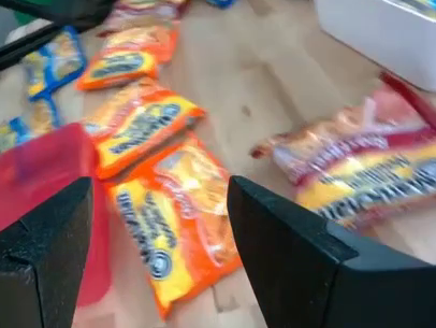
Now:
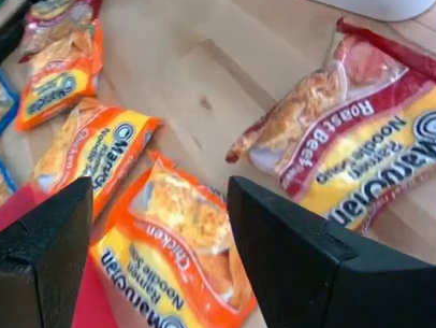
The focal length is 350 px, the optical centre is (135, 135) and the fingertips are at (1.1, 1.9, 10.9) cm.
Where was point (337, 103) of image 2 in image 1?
[358, 130]
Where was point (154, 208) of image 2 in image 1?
[177, 169]
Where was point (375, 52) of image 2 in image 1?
[404, 102]
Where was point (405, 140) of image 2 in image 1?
[404, 175]
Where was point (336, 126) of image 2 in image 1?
[351, 147]
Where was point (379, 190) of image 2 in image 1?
[369, 203]
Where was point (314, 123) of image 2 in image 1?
[333, 140]
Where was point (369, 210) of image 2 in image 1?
[357, 216]
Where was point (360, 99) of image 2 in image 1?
[378, 134]
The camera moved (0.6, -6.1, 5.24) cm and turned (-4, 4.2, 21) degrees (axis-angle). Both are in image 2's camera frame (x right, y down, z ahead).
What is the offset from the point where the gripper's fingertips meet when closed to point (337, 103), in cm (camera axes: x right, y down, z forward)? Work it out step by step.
Same point in image 1: (358, 130)
Lens distortion: small
Without the rotation = (358, 130) rotated by (4, -4.2, -21) degrees = (306, 34)
Parallax in y = 34 − 103 = -69 px
Pixels from centre = 34 − 135 = -101 px
Depth = (focal length × move down − pixels from centre × move ahead) ÷ parallax = (350 × (-6.1) − (-101) × 5.24) ÷ (-69) = (-2135 − (-529.24)) ÷ (-69) = -1605.76 ÷ (-69) = 23.3 cm
Right of the camera ≈ 13.6 cm
Down from the camera ≈ -2.1 cm
From the fingertips = (right, down, depth) − fingertips = (13.6, -2.1, 23.3) − (1.1, 1.9, 10.9) = (12.5, -4.0, 12.4) cm
Is that point where the fingertips would close? no
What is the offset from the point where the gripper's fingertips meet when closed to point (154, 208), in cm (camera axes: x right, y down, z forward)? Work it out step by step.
Same point in image 1: (177, 169)
Lens distortion: small
Without the rotation = (177, 169) rotated by (4, -4.2, -21) degrees = (156, 132)
Parallax in y = 132 − 208 = -76 px
Pixels from centre = 132 − 135 = -3 px
Depth = (focal length × move down − pixels from centre × move ahead) ÷ parallax = (350 × (-6.1) − (-3) × 5.24) ÷ (-76) = (-2135 − (-15.72)) ÷ (-76) = -2119.28 ÷ (-76) = 27.9 cm
Right of the camera = (x − centre x) × depth ÷ focal length = (154 − 135) × 27.9 ÷ 350 = 1.5 cm
Down from the camera = (y − centre y) × depth ÷ focal length = (208 − 135) × 27.9 ÷ 350 = 5.8 cm
From the fingertips = (right, down, depth) − fingertips = (1.5, 5.8, 27.9) − (1.1, 1.9, 10.9) = (0.4, 3.9, 17.0) cm
Is that point where the fingertips would close? no
